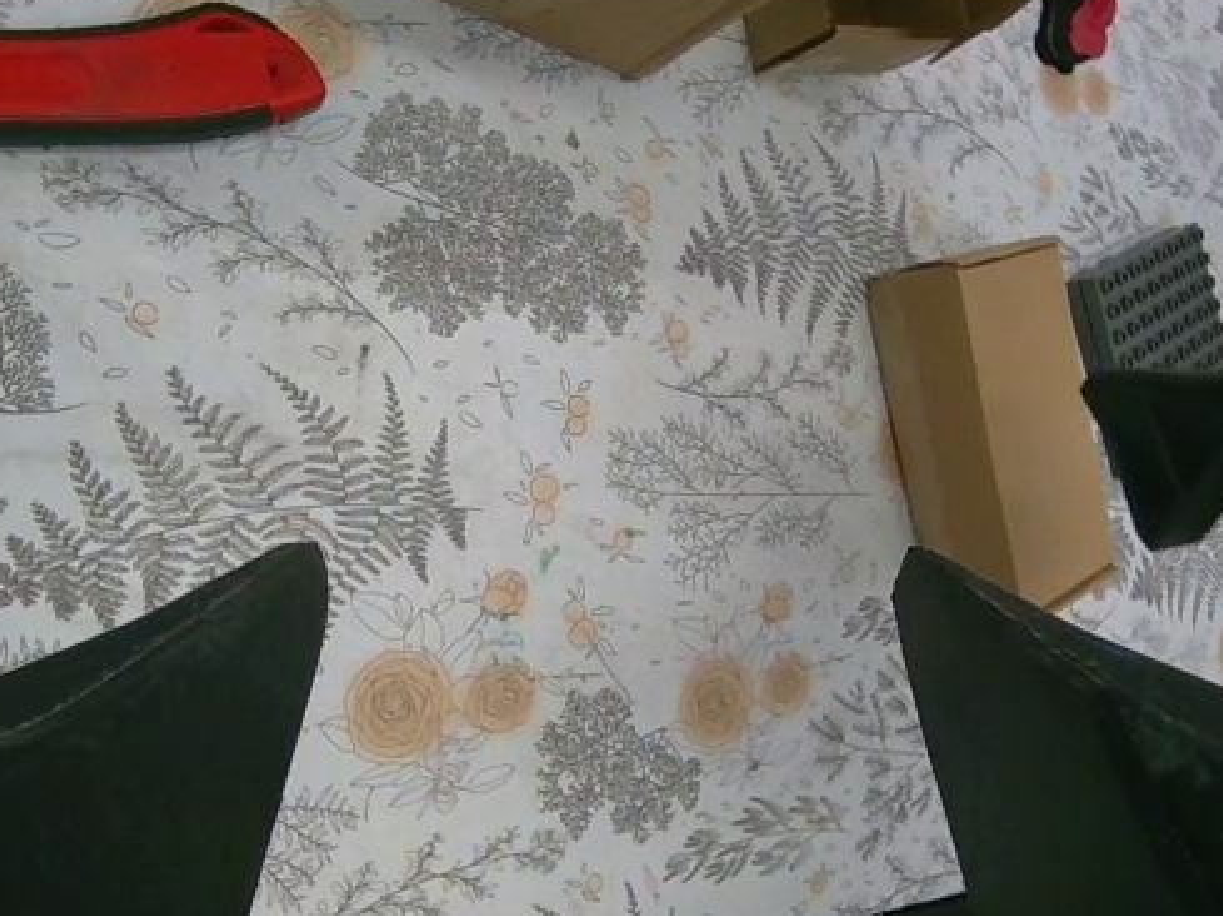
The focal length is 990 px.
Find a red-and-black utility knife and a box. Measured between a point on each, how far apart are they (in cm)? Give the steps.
Red-and-black utility knife: pixel (208, 68), depth ≈ 30.4 cm
Box: pixel (981, 369), depth ≈ 45.9 cm
Difference across the image ≈ 30.9 cm
Depth difference = 45.9 - 30.4 = 15.5 cm
Total distance = √(difference across the image² + depth difference²) = √(30.9² + 15.5²) = 34.6 cm
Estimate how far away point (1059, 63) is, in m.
0.587
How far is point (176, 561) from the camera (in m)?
0.316
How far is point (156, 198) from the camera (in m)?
0.316
